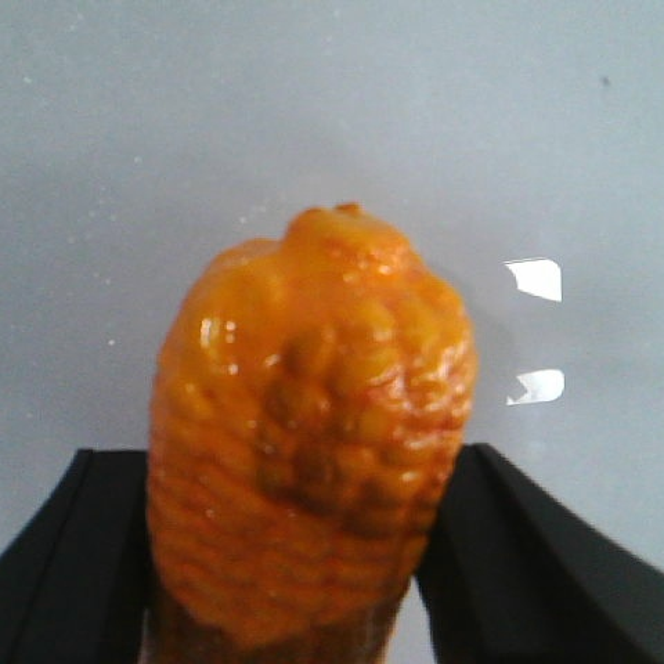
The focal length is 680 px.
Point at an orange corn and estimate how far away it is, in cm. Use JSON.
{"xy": [318, 367], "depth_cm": 8.0}
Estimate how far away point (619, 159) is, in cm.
11.5
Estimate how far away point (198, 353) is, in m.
0.08
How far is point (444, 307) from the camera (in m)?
0.09
